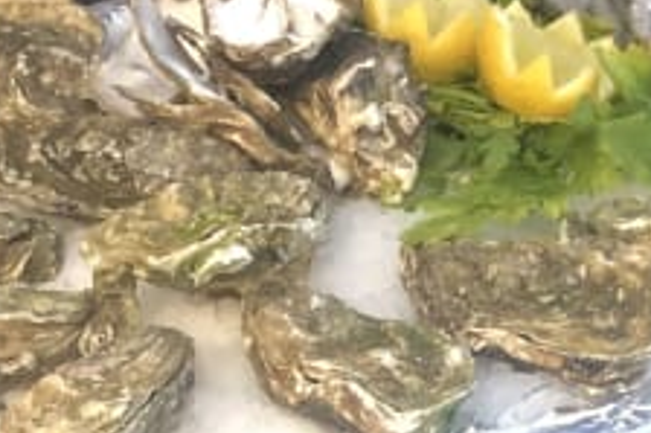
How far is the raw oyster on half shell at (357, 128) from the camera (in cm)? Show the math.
Edge pixels: (362, 33), (362, 197)
Actual size ~ 9.0 cm
Apparent size = 197 - 33 = 164 px
Focal length ~ 1610 px
Depth = focal length * actual size / apparent size = 1610 * 9.0 / 164 = 88.4 cm
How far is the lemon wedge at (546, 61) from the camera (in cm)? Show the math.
Edge pixels: (475, 63), (599, 63)
Actual size ~ 7.0 cm
Apparent size = 599 - 475 = 124 px
Depth = focal length * actual size / apparent size = 1610 * 7.0 / 124 = 90.9 cm
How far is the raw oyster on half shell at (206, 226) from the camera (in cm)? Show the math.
Edge pixels: (84, 246), (324, 224)
Actual size ~ 11.8 cm
Apparent size = sqrt((324 - 84)**2 + (246 - 224)**2) = 241 px
Depth = focal length * actual size / apparent size = 1610 * 11.8 / 241 = 78.8 cm
